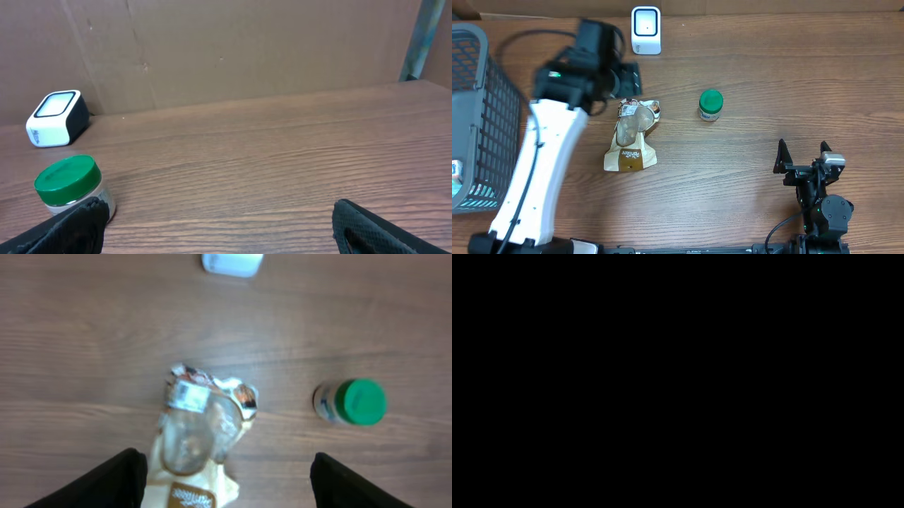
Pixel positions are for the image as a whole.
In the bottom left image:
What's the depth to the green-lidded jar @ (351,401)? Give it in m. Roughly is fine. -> 0.31 metres
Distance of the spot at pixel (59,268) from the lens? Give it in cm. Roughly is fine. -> 35 centimetres
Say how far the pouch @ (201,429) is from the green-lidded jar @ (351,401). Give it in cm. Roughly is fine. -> 21 centimetres
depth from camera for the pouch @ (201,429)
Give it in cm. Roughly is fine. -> 32 centimetres
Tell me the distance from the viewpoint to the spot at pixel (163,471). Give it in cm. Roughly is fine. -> 33 centimetres
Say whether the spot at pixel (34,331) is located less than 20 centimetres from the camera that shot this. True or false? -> false
